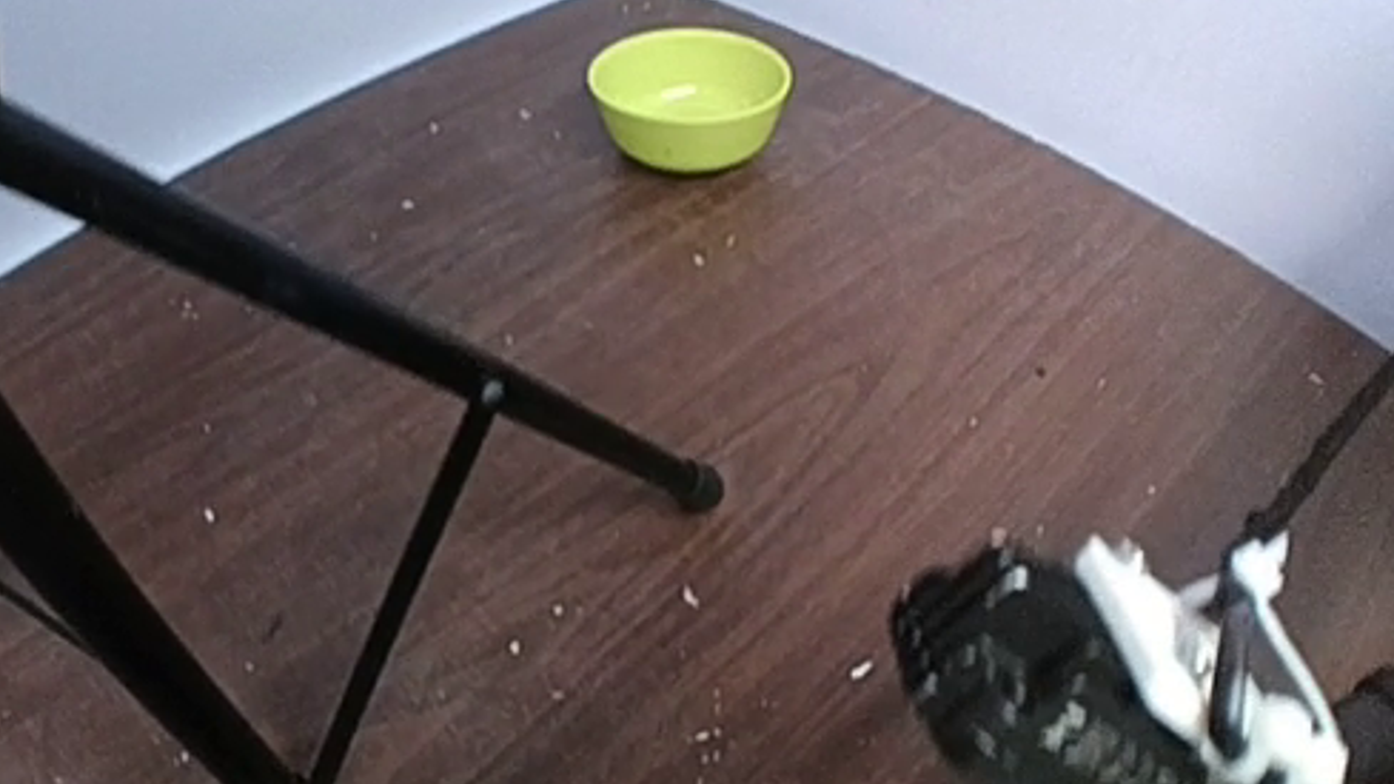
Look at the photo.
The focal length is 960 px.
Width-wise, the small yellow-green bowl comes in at 10 cm.
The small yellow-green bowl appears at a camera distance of 55 cm.
